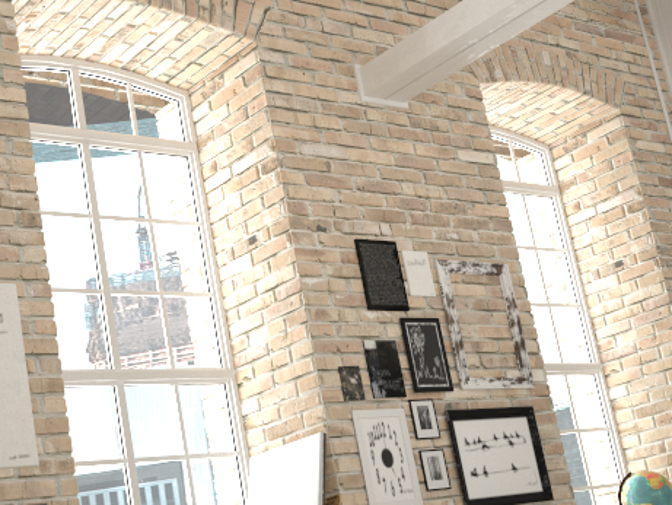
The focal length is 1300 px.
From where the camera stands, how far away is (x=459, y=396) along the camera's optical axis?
7.06 m

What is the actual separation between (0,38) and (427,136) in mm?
2708

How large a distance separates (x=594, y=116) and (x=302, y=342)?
3.53 meters

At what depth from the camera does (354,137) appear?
7.20m

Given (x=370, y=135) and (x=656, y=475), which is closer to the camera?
(x=370, y=135)

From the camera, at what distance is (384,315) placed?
6.89 m

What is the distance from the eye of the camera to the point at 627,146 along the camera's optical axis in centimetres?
900

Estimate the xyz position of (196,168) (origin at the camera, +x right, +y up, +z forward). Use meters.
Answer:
(-0.78, 0.47, 7.25)

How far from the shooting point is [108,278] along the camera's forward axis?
263 inches

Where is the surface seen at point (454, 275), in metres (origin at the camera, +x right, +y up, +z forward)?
(0.66, -0.13, 7.36)

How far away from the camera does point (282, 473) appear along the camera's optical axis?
649 cm

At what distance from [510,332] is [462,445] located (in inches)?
34.4

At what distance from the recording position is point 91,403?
20.9 feet

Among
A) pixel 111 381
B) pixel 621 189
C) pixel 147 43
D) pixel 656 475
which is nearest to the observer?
pixel 111 381

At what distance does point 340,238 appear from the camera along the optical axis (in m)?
6.87

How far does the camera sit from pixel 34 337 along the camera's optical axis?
5481 millimetres

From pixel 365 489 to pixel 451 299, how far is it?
1.33 meters

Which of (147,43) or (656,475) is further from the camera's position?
(656,475)

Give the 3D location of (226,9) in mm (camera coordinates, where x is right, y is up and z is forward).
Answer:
(-578, 1278, 6866)

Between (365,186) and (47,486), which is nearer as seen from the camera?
(47,486)

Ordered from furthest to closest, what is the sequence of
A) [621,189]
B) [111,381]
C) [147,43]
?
[621,189]
[147,43]
[111,381]

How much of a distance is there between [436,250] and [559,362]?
1.93m

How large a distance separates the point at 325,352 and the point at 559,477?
5.70 feet
